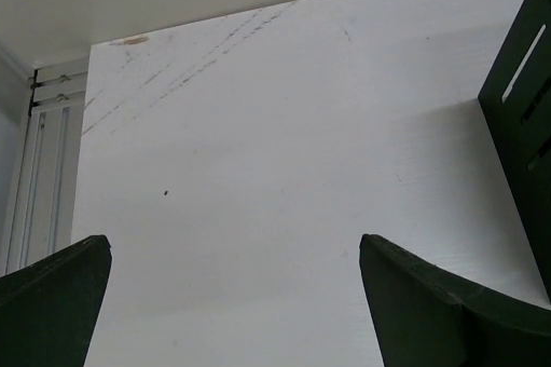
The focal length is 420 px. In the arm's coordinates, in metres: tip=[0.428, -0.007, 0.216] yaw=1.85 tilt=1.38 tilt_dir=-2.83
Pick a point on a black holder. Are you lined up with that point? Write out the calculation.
Black holder: at (536, 92)
Spot straight below the gripper: (289, 340)
Gap right in the picture ≈ 0.187 m
Gap up in the picture ≈ 0.142 m
Picture right, in the arm's axes = (cos(yaw), sin(yaw)) = (cos(1.85), sin(1.85)) = (-0.276, 0.961)
Picture up, in the arm's axes = (-sin(yaw), cos(yaw)) = (-0.961, -0.276)
Move = gap right × picture right + gap up × picture up = 0.187 × (-0.276, 0.961) + 0.142 × (-0.961, -0.276) = (-0.188, 0.141) m
New position = tip + move = (0.428, -0.007) + (-0.188, 0.141) = (0.240, 0.134) m
Length of the move = √((-0.188)² + 0.141²) = 0.235 m
Lined up (within 0.02 m)? 0.235 ≥ 0.02, so no
